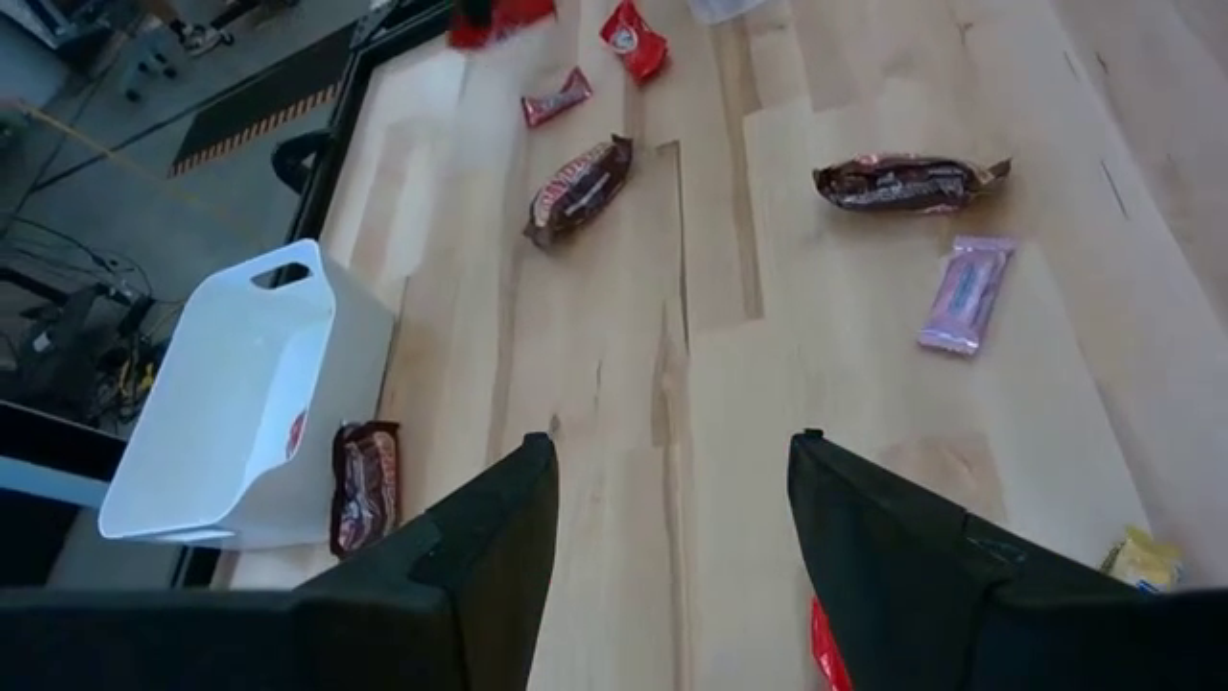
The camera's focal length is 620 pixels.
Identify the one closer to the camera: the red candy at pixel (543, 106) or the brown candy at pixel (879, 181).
brown candy
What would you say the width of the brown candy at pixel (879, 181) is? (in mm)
27
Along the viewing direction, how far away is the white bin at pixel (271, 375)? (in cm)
49.9
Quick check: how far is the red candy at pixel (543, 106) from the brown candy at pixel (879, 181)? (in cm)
29.1
